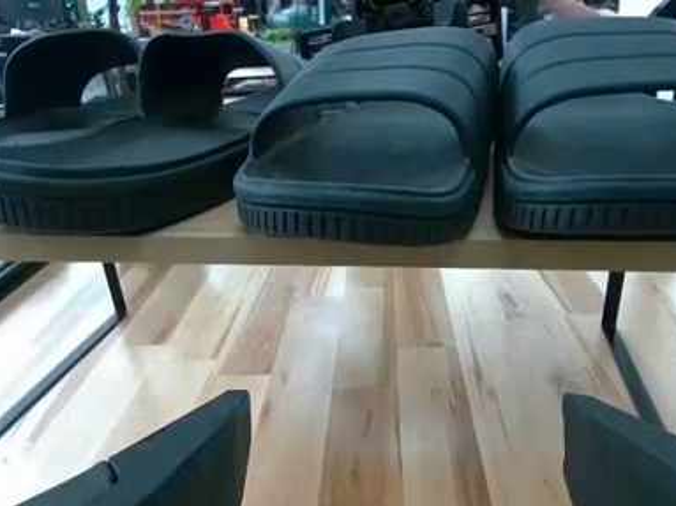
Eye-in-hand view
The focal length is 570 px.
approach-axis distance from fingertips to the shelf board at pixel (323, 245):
11.5 cm.
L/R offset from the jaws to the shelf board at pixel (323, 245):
Left: 2.5 cm.
